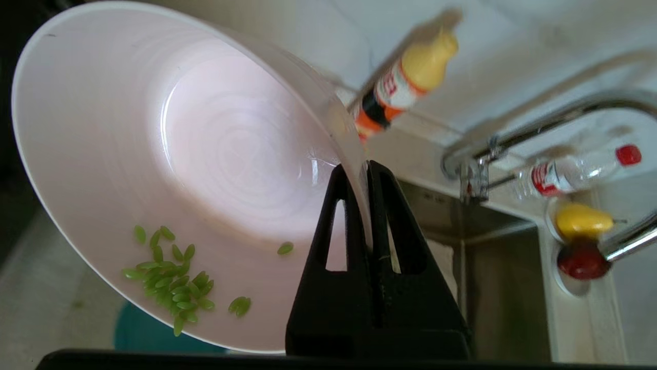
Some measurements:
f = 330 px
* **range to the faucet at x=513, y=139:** 0.496m
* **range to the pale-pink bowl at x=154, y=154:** 0.151m
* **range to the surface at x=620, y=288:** 0.583m
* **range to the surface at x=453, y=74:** 0.473m
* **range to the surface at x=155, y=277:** 0.139m
